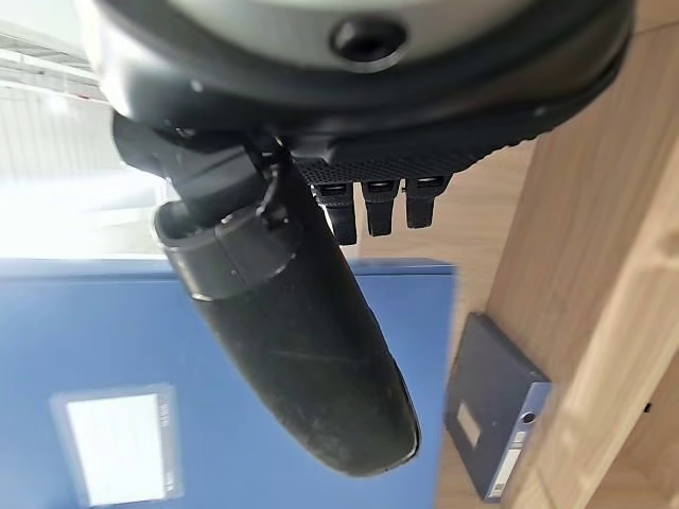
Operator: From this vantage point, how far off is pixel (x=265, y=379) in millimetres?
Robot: The depth at pixel (x=265, y=379) is 71 mm.
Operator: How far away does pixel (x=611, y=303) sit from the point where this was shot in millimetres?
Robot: The z-distance from the camera to pixel (x=611, y=303) is 393 mm.
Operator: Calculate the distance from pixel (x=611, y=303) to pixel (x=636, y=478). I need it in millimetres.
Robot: The real-world distance between pixel (x=611, y=303) and pixel (x=636, y=478) is approximately 529 mm.
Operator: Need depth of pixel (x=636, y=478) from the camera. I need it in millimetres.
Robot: Seen from the camera, pixel (x=636, y=478) lies at a depth of 633 mm.
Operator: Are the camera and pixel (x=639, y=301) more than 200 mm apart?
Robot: yes
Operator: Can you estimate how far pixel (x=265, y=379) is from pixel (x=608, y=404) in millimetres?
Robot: The real-world distance between pixel (x=608, y=404) and pixel (x=265, y=379) is approximately 499 mm.
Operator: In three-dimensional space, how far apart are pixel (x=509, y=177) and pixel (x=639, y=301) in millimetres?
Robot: As the crow flies, pixel (x=509, y=177) to pixel (x=639, y=301) is 277 mm.
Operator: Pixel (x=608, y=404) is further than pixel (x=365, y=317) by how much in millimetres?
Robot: Pixel (x=608, y=404) is more remote from the camera than pixel (x=365, y=317) by 316 mm.
